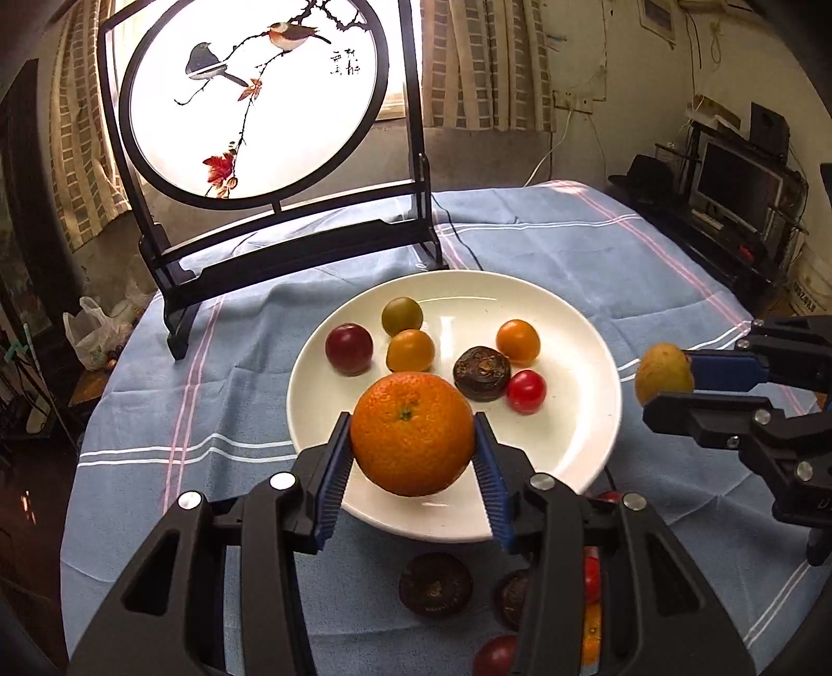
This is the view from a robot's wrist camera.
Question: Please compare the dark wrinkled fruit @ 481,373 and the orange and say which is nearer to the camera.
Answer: The orange.

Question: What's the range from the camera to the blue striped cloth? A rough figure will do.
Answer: Approximately 42cm.

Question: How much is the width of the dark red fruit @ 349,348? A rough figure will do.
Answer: Approximately 4cm.

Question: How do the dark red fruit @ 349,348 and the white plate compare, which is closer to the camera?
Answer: The white plate.

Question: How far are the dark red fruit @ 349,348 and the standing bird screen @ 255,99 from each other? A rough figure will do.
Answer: Approximately 28cm.

